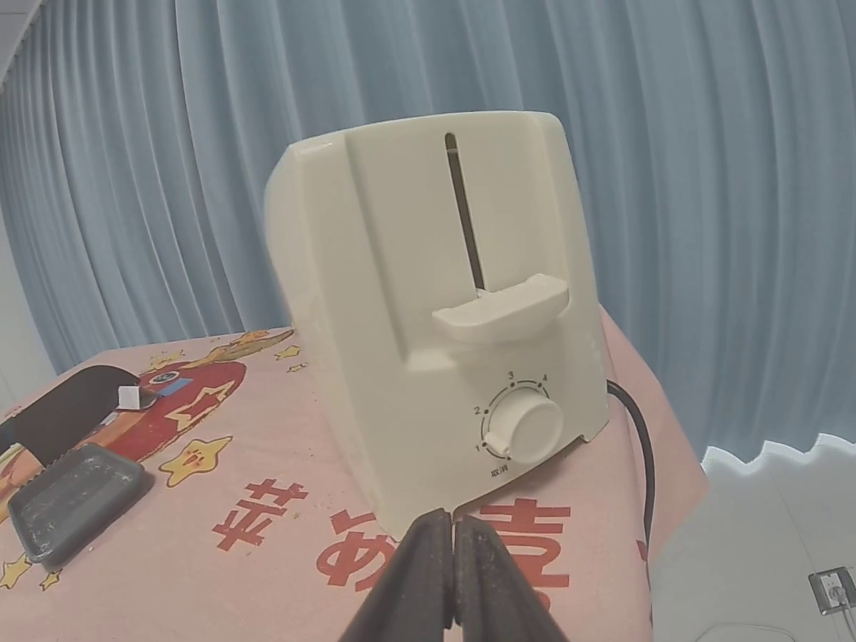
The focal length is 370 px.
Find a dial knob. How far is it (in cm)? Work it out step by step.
Position in the image: (525, 421)
Opposite edges: (511, 460), (537, 391)
Size in pixels = √((537 − 511)² + (460 − 391)²) = 74 px
Physical size ≈ 2.8 cm
Distance = focal length × physical size ÷ size in pixels = 370 × 2.8 ÷ 74 = 14.0 cm
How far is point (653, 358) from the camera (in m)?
0.93
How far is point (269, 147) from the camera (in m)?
0.96
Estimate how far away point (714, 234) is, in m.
0.74
